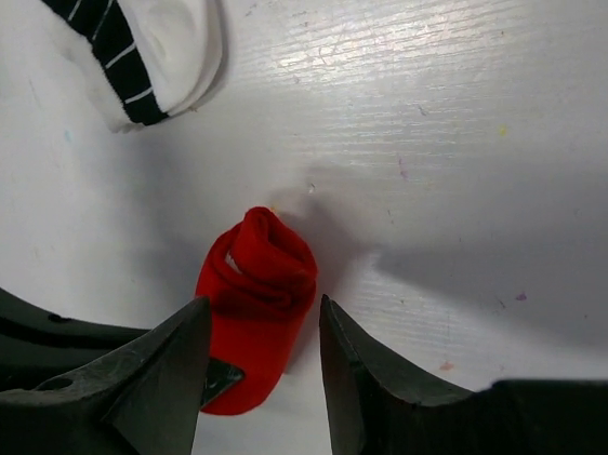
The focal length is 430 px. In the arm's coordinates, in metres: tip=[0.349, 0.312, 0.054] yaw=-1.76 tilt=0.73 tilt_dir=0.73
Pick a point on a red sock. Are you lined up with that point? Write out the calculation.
Red sock: at (260, 270)
Spot straight below the gripper: (285, 294)
Gap right in the image ≈ -0.007 m
Gap up in the image ≈ 0.011 m
Image right, in the arm's axes = (cos(yaw), sin(yaw)) = (cos(-1.76), sin(-1.76)) = (-0.188, -0.982)
Image up, in the arm's axes = (-sin(yaw), cos(yaw)) = (0.982, -0.188)
Move = gap right * image right + gap up * image up = -0.007 * (-0.188, -0.982) + 0.011 * (0.982, -0.188) = (0.012, 0.005) m
New position = tip + move = (0.349, 0.312) + (0.012, 0.005) = (0.361, 0.317) m
Distance to move = sqrt(0.012^2 + 0.005^2) = 0.013 m
Lined up (within 0.02 m)? 0.013 < 0.02, so yes
